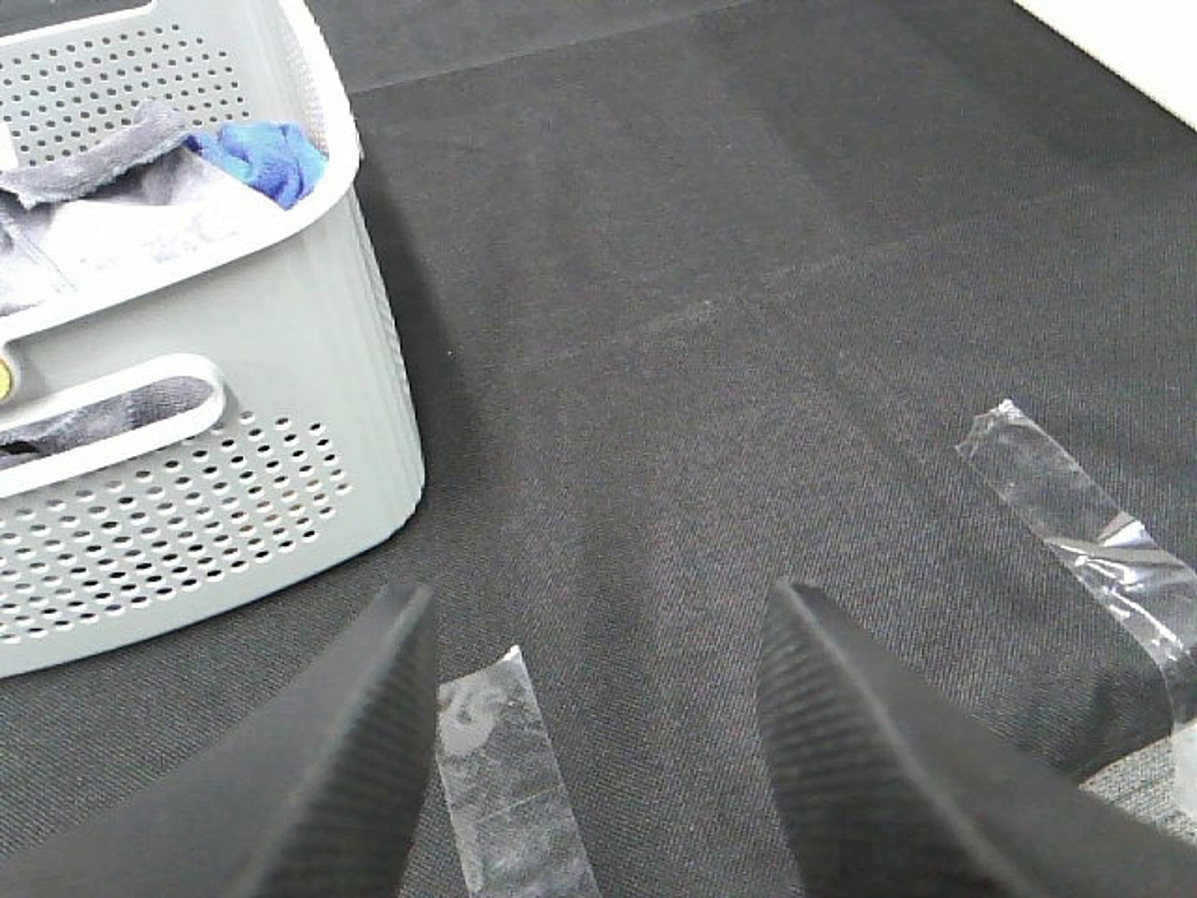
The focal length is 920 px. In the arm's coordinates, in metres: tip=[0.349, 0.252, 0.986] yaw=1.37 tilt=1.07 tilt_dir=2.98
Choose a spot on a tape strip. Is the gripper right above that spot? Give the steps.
Tape strip: at (517, 833)
Where the gripper would land: below the image
Error right in the image ≈ -0.042 m
Error up in the image ≈ 0.053 m
Image right, in the arm's axes = (cos(yaw), sin(yaw)) = (cos(1.37), sin(1.37)) = (0.199, 0.980)
Image up, in the arm's axes = (-sin(yaw), cos(yaw)) = (-0.980, 0.199)
Move = error right × image right + error up × image up = -0.042 × (0.199, 0.980) + 0.053 × (-0.980, 0.199) = (-0.060, -0.031) m
Goal = tip + move = (0.349, 0.252) + (-0.060, -0.031) = (0.289, 0.221) m
Distance to move = √((-0.060)² + (-0.031)²) = 0.068 m
Lined up (within 0.02 m)? 0.068 ≥ 0.02, so no
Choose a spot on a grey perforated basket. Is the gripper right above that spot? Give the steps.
Grey perforated basket: at (152, 532)
Where the gripper would land: below the image
Error right in the image ≈ -0.181 m
Error up in the image ≈ 0.144 m
Image right, in the arm's axes = (cos(yaw), sin(yaw)) = (cos(1.37), sin(1.37)) = (0.199, 0.980)
Image up, in the arm's axes = (-sin(yaw), cos(yaw)) = (-0.980, 0.199)
Move = error right × image right + error up × image up = -0.181 × (0.199, 0.980) + 0.144 × (-0.980, 0.199) = (-0.177, -0.149) m
Goal = tip + move = (0.349, 0.252) + (-0.177, -0.149) = (0.172, 0.103) m
Distance to move = √((-0.177)² + (-0.149)²) = 0.231 m
Lined up (within 0.02 m)? 0.231 ≥ 0.02, so no
